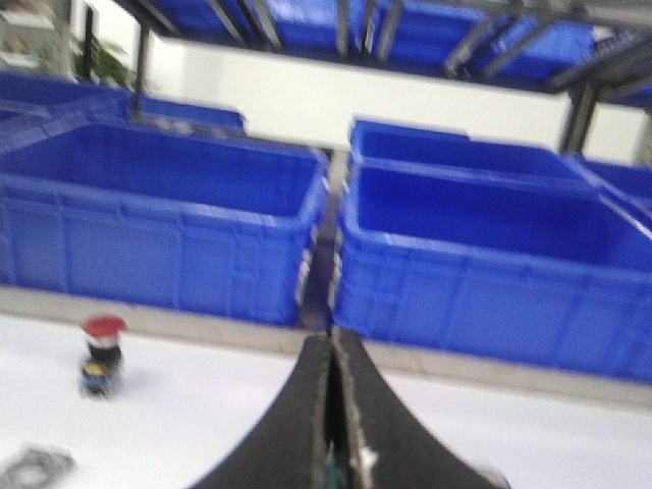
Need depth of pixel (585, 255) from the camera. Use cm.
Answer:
That's 85.4 cm.
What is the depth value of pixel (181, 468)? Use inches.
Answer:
16.9 in or so.
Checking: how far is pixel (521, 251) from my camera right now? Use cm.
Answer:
That's 90.1 cm.
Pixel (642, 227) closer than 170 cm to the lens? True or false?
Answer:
true
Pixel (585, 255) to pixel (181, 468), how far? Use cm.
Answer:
Looks like 72.3 cm.
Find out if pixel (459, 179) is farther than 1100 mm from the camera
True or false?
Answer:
false
